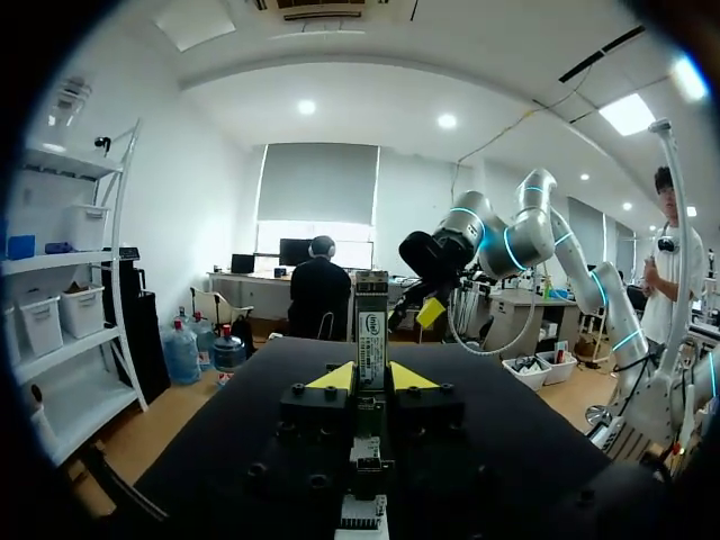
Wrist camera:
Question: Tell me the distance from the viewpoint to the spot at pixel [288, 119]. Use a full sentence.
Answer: Looking through the camera, the spot at pixel [288, 119] is about 2.24 m away.

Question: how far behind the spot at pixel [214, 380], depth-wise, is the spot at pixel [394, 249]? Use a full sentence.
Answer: The depth of the spot at pixel [394, 249] exceeds that of the spot at pixel [214, 380] by 1.70 m.

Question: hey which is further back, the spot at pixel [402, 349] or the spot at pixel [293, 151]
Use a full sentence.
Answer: Between the spot at pixel [402, 349] and the spot at pixel [293, 151], the more distant from the lens is the spot at pixel [293, 151].

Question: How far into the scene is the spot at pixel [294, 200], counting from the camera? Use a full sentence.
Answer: Seen from the camera, the spot at pixel [294, 200] lies at a depth of 3.00 m.

